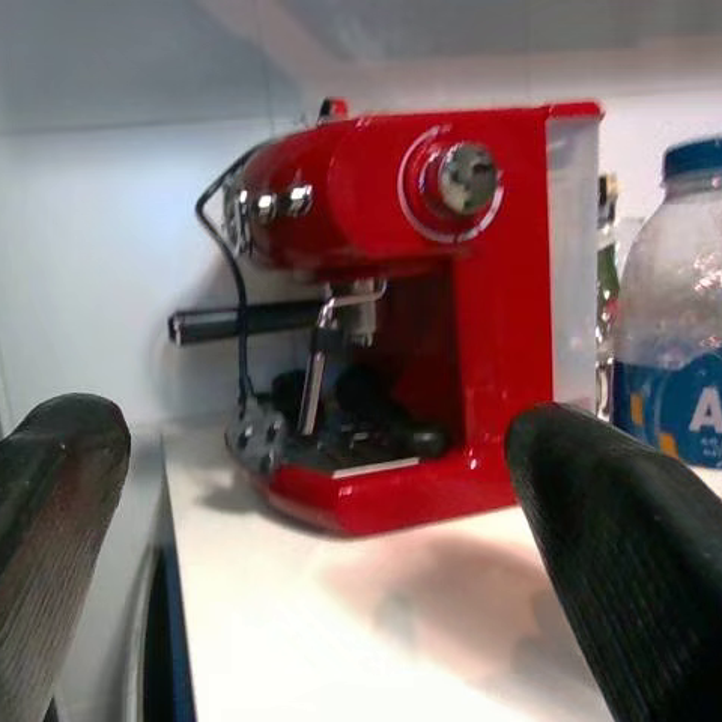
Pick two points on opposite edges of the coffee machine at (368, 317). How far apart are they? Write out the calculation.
Actual span ≈ 31.1 cm
Edge pixels: (173, 315), (593, 320)
Span in the image = √((593 - 173)² + (320 - 315)²) = 420 px
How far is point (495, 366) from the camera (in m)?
0.424
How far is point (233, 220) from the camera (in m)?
0.434
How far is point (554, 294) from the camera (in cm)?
42.7
